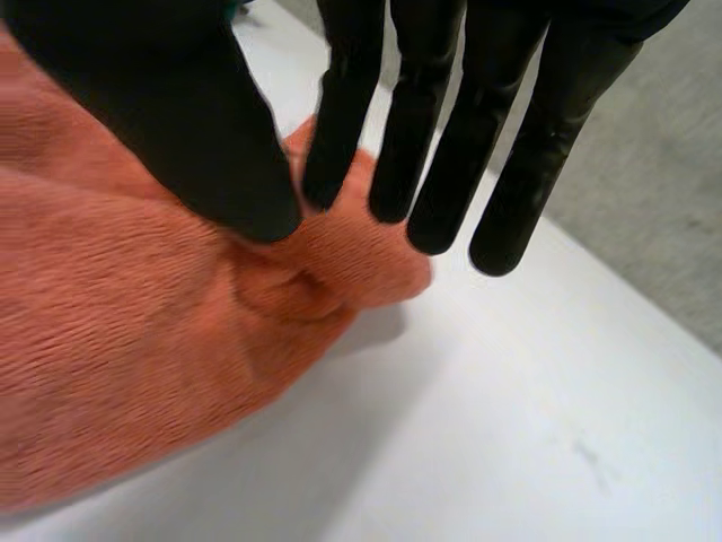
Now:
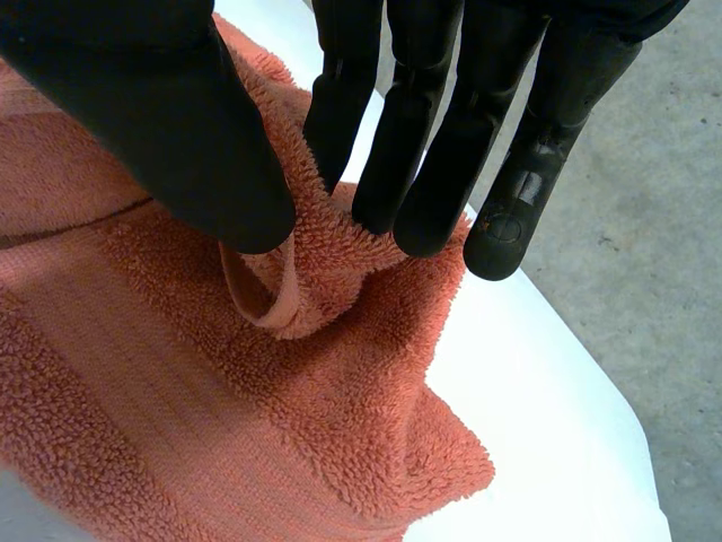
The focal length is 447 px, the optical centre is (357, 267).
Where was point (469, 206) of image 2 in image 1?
[543, 215]
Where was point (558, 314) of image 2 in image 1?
[659, 308]
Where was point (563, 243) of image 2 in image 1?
[648, 234]
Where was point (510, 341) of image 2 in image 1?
[604, 337]
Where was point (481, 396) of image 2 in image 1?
[579, 389]
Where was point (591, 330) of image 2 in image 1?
[700, 319]
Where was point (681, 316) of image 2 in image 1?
out of view
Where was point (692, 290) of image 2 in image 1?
out of view
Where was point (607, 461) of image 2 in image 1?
out of view
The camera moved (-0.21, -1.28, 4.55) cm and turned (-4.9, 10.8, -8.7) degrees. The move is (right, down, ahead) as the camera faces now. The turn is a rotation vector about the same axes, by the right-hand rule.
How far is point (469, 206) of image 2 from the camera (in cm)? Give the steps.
Same point in image 1: (543, 215)
Lens distortion: small
Without the rotation = (543, 215) rotated by (4.9, -10.8, 8.7) degrees = (460, 201)
Shift in x = 460 - 469 = -9 px, too small to triangulate
Depth ≈ 62.3 cm
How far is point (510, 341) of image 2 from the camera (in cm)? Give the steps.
Same point in image 1: (604, 337)
Lens distortion: small
Without the rotation = (604, 337) rotated by (4.9, -10.8, 8.7) degrees = (492, 322)
Shift in y = 322 - 341 = -19 px
Pixels from centre = 322 - 267 = 55 px
Depth = (focal length * move down - pixels from centre * move ahead) / shift = (447 * (-1.28) - 55 * 4.55) / (-19) = (-572.16 - 250.25) / (-19) = -822.41 / (-19) = 43.3 cm
